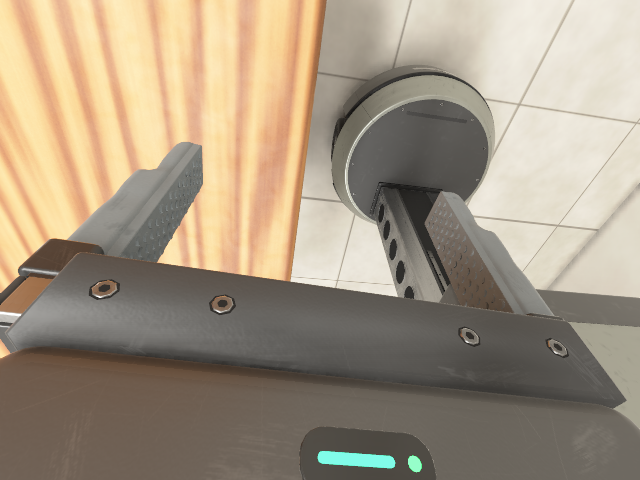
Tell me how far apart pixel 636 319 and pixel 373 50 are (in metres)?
0.99

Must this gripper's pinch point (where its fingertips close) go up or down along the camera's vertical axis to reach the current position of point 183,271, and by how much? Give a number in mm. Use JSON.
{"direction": "down", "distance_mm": 31}

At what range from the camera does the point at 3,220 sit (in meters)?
0.40

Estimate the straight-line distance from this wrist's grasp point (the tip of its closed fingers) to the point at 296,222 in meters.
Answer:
0.28

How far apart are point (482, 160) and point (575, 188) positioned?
0.72 metres

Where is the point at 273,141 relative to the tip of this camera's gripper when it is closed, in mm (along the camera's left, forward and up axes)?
(52, 197, 83)

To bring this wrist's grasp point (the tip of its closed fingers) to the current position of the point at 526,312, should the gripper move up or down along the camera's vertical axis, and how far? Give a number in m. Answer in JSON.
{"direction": "down", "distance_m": 0.047}

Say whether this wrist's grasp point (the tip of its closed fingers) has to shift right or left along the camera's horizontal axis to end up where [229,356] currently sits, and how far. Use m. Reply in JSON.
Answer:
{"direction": "left", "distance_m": 0.016}

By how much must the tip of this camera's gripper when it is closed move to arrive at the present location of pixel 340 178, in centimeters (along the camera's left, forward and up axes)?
(-6.9, 92.9, 18.5)

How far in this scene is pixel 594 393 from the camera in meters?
0.06

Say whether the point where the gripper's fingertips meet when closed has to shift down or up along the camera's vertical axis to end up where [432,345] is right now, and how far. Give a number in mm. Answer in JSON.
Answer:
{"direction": "down", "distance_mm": 46}

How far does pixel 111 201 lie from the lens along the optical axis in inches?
3.75

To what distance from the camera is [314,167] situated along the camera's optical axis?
1.30 metres

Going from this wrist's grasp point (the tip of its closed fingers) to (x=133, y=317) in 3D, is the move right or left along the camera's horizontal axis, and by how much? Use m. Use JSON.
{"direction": "left", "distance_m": 0.033}

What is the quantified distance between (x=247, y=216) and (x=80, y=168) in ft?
0.63

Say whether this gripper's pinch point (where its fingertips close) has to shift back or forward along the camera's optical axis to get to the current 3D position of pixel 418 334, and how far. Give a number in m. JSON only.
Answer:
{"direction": "back", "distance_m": 0.087}

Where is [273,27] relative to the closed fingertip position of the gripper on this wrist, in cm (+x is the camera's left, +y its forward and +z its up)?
(4.3, 13.1, 16.4)

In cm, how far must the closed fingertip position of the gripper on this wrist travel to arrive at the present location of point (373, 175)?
93.7

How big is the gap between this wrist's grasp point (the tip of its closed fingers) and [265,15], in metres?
0.22

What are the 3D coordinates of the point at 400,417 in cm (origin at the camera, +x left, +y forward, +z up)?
(-1.2, 4.9, -2.8)
